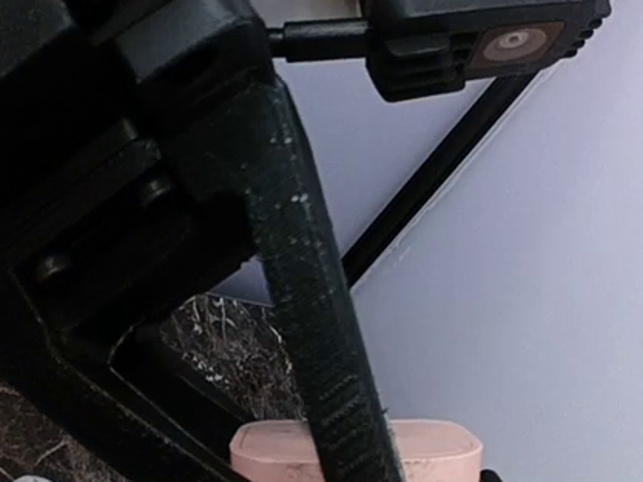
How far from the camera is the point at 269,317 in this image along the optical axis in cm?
69.6

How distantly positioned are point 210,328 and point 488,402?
0.346 meters

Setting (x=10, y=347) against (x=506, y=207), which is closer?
(x=10, y=347)

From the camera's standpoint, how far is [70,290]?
0.069 metres

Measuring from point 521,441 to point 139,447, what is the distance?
59.9 cm

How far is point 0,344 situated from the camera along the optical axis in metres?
0.064

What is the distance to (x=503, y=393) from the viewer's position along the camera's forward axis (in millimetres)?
596

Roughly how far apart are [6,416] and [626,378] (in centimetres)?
59.7

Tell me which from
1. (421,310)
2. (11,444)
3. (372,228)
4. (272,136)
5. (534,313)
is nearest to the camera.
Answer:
(272,136)

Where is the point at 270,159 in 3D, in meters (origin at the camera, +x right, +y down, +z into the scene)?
(-0.006, -0.010, 0.061)

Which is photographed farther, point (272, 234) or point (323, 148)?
point (323, 148)

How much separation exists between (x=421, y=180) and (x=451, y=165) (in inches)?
1.87

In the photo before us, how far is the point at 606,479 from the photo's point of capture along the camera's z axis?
1.573 feet

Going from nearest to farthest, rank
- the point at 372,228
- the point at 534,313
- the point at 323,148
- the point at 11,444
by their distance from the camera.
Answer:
the point at 11,444 < the point at 534,313 < the point at 323,148 < the point at 372,228

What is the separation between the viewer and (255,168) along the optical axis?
6.1 cm

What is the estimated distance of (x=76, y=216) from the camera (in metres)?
0.063

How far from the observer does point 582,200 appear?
57.9 centimetres

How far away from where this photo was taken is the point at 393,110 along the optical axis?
0.649m

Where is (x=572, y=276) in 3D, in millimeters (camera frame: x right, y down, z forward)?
(293, 43, 569)

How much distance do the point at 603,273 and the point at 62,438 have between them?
0.570m

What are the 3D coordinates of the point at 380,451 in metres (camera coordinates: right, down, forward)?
(0.007, 0.027, 0.063)

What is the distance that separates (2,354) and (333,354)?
4.6cm

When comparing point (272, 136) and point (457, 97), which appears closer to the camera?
point (272, 136)
